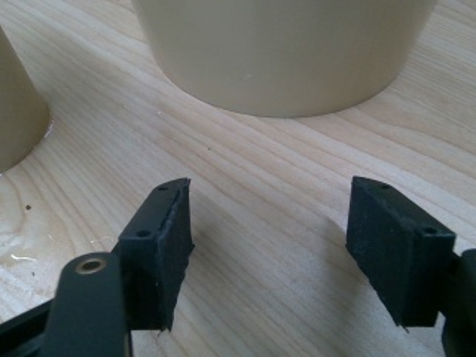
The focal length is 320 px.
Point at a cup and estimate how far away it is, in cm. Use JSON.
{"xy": [269, 57], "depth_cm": 11.2}
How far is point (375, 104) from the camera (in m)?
0.14
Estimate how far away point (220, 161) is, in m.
0.13
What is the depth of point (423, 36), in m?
0.17
